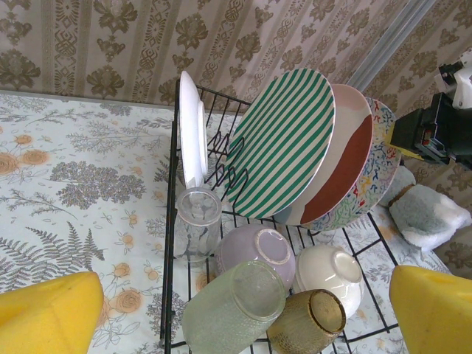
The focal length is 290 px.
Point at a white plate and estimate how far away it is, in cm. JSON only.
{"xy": [190, 125], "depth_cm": 35.8}
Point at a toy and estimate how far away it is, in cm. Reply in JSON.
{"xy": [428, 214], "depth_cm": 61.6}
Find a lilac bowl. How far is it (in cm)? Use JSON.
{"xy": [254, 254], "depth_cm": 35.1}
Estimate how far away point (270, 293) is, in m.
0.26
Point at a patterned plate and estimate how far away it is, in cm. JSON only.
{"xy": [385, 158], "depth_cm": 43.2}
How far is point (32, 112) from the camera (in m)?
0.46
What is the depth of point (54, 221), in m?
0.36
